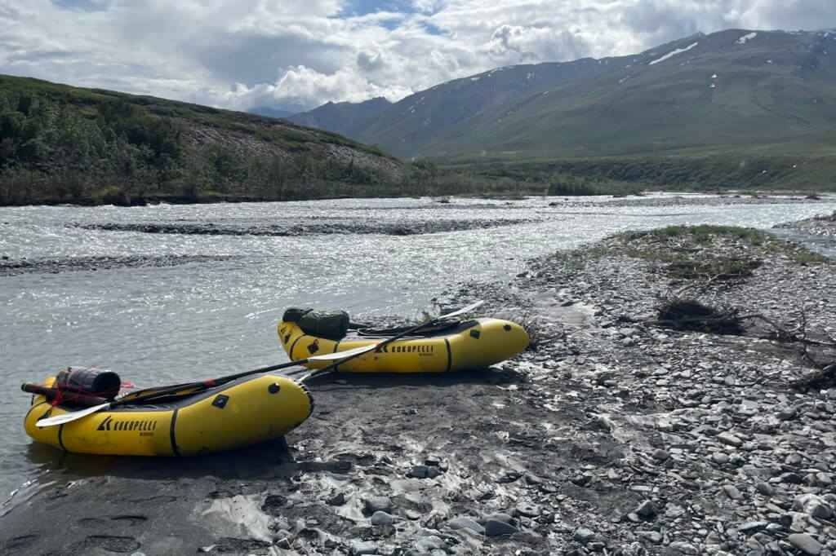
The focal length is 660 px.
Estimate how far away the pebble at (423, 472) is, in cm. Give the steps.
Opposite edges: (406, 474), (440, 473)
Real size ≈ 37.7 cm
Apparent size = sqrt((440 - 406)^2 + (474 - 473)^2) = 34 px
Distance = focal length * real size / apparent size = 660 * 37.7 / 34 = 731.8 cm
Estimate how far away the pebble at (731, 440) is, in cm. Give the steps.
Opposite edges: (718, 434), (741, 445)
Real size ≈ 30.4 cm
Apparent size = sqrt((741 - 718)^2 + (445 - 434)^2) = 25 px
Distance = focal length * real size / apparent size = 660 * 30.4 / 25 = 802.6 cm
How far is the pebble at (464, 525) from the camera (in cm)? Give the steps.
Opposite edges: (448, 521), (484, 528)
Real size ≈ 34.5 cm
Apparent size = sqrt((484 - 448)^2 + (528 - 521)^2) = 37 px
Distance = focal length * real size / apparent size = 660 * 34.5 / 37 = 615.4 cm
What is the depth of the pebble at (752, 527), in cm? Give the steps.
Opposite edges: (737, 527), (767, 524)
Real size ≈ 27.0 cm
Apparent size = sqrt((767 - 737)^2 + (527 - 524)^2) = 30 px
Distance = focal length * real size / apparent size = 660 * 27.0 / 30 = 594.0 cm
